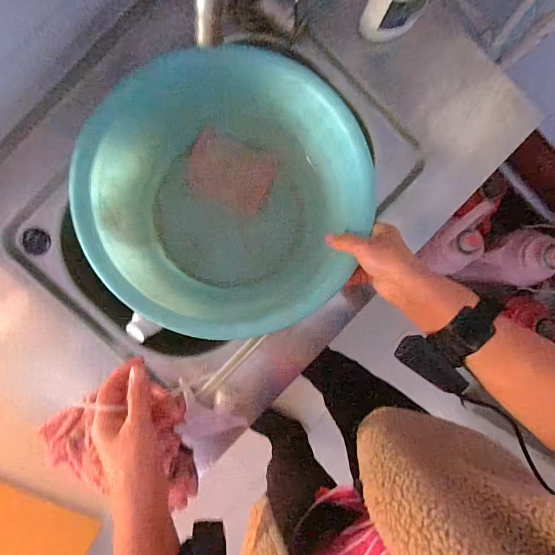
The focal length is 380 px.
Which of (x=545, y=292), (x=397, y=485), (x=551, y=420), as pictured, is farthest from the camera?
(x=545, y=292)

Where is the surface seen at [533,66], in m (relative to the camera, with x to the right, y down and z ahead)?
(0.595, -0.491, 0.918)

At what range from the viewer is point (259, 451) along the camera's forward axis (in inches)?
45.22

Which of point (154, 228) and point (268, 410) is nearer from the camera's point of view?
point (154, 228)

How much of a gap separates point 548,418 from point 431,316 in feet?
0.42

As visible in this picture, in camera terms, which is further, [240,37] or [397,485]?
[240,37]

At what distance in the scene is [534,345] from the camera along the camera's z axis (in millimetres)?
347

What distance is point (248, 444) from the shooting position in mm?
1152

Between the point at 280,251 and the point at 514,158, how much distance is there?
33.65 inches

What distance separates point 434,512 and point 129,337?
43.3cm

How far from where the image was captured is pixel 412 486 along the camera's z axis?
0.851 feet

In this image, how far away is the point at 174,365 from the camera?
55.3cm

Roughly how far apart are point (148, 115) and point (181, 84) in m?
0.06

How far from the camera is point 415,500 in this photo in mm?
243

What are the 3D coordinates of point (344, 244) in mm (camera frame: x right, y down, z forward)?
(77, -37, 444)

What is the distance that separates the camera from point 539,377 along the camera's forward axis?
0.34 meters

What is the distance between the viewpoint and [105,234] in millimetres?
446

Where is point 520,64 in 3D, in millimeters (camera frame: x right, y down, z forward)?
(582, -510, 945)

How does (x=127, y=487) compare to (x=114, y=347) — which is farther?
(x=114, y=347)

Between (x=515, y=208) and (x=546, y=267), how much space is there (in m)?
0.20

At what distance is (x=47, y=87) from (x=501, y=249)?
1098mm

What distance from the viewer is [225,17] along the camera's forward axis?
0.47 m

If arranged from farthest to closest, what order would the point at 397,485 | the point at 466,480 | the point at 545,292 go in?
the point at 545,292
the point at 466,480
the point at 397,485
